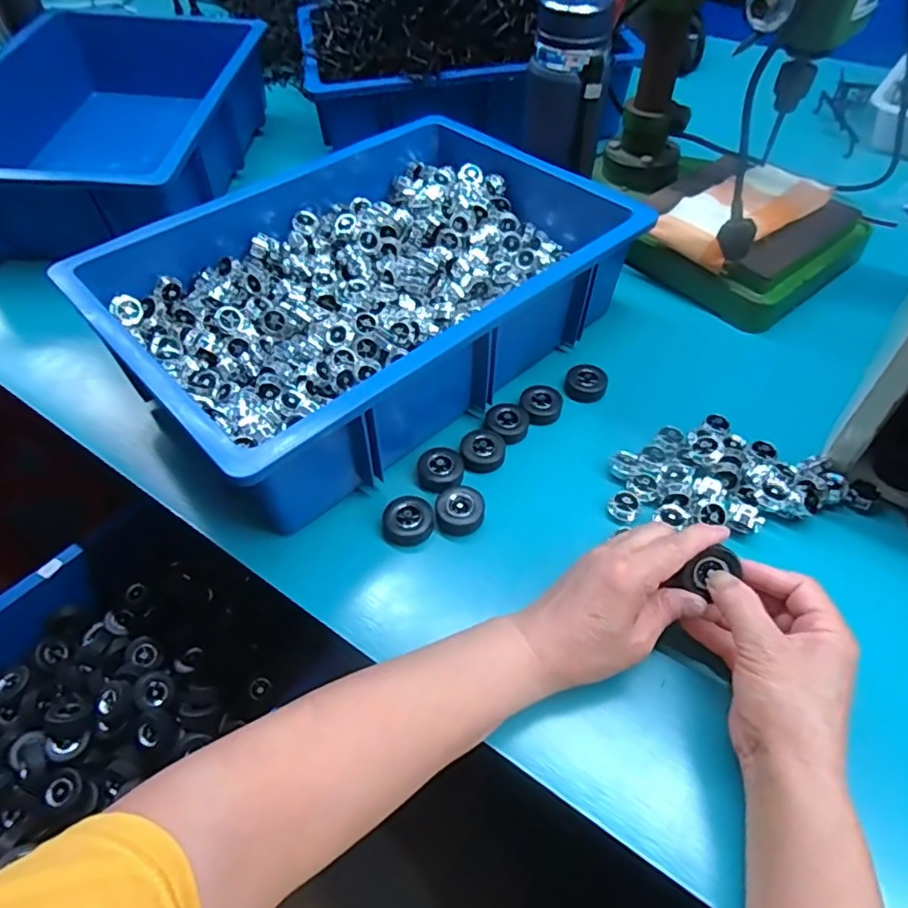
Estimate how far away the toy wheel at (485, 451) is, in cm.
48.7
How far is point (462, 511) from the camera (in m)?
0.442
